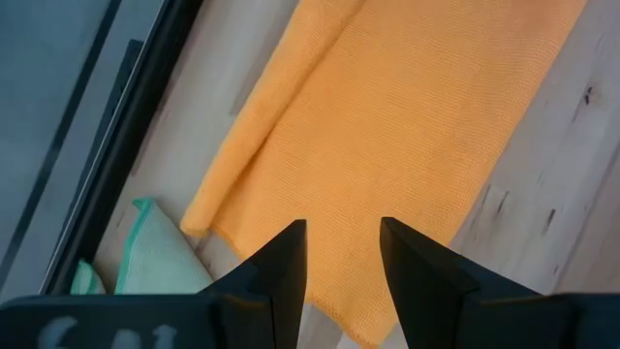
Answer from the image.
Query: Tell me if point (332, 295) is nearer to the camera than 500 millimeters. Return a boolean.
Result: True
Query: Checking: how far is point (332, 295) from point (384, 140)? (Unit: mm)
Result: roughly 113 millimeters
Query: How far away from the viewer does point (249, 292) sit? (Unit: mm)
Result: Depth: 59 millimeters.
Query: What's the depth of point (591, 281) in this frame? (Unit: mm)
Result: Looks like 175 millimeters.
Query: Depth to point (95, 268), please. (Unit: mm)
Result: Maybe 278 millimeters.
